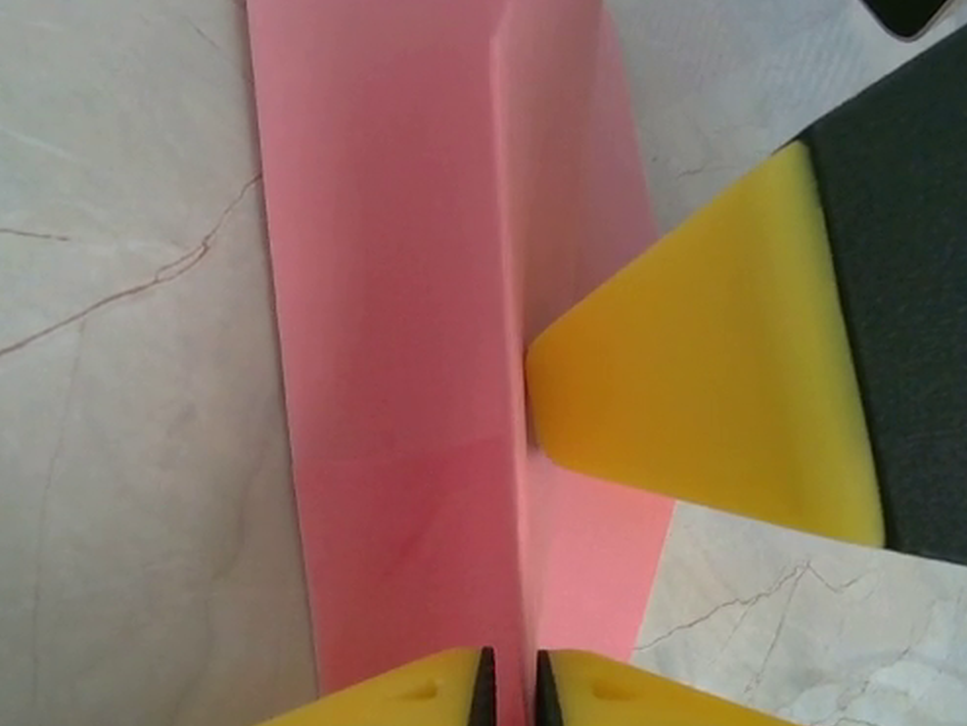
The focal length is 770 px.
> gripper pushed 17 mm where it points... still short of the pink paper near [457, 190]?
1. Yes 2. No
1. Yes
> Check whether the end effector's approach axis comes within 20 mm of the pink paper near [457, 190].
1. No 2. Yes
1. No
